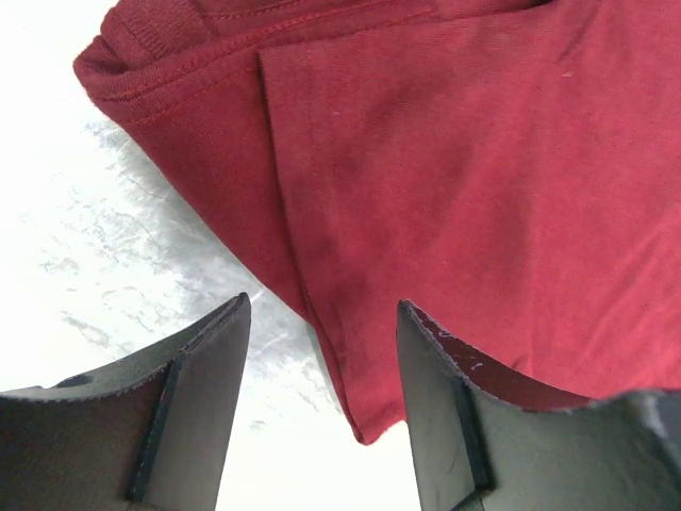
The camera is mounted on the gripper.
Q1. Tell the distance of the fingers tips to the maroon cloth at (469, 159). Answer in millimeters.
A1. 88 mm

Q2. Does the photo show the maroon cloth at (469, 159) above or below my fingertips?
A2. above

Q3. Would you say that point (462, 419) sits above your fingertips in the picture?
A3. no

